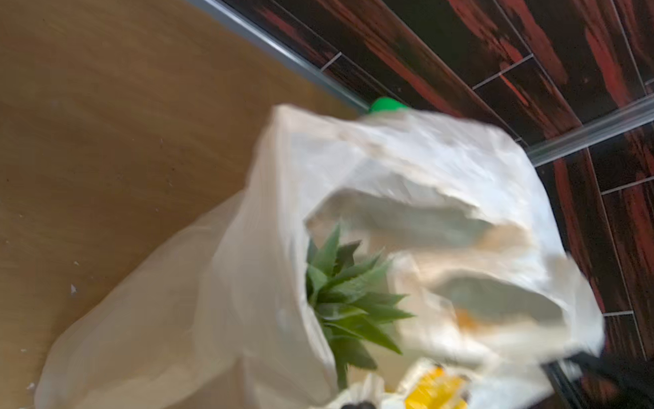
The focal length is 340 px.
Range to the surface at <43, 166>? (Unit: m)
0.312 m

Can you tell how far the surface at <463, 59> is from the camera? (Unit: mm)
561 mm

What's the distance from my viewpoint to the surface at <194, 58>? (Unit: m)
0.446 m

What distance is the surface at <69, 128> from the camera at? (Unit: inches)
13.2 in

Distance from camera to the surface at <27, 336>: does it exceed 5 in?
yes

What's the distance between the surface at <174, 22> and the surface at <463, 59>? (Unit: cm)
43.0 cm

